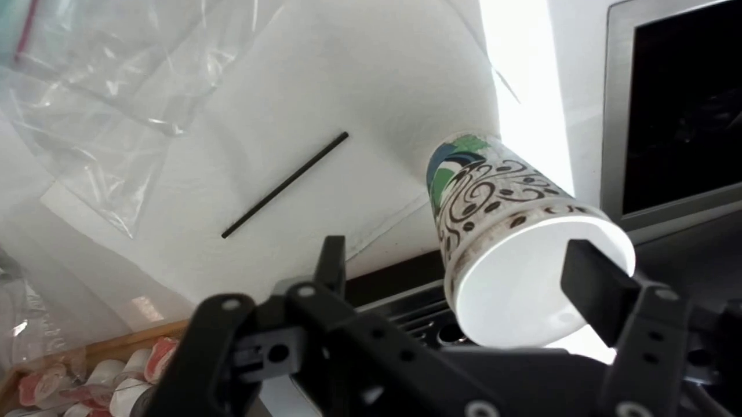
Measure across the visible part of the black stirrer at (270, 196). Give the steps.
True size ≈ 12.1 cm
Edge pixels: (221, 237), (347, 132)
Size in the image = √((347 − 221)² + (237 − 132)²) = 164 px
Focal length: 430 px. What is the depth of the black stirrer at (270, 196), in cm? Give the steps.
Distance from the camera = focal length × true size ÷ size in the image = 430 × 12.1 ÷ 164 = 31.7 cm
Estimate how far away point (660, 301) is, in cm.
11.3
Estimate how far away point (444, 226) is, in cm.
21.7
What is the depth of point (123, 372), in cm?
34.3
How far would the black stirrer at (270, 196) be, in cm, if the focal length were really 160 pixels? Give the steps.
Distance from the camera = focal length × true size ÷ size in the image = 160 × 12.1 ÷ 164 = 11.8 cm
